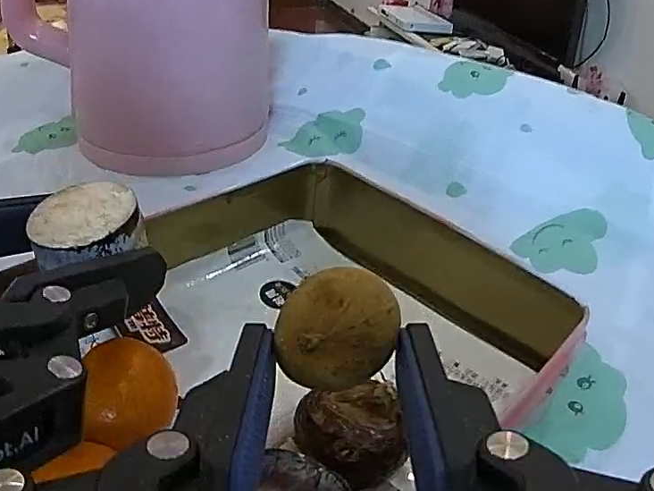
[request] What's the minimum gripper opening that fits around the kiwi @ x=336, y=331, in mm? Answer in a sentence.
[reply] It's about 26 mm across.
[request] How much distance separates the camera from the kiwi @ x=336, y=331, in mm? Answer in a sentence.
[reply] The camera is 110 mm from the kiwi @ x=336, y=331.
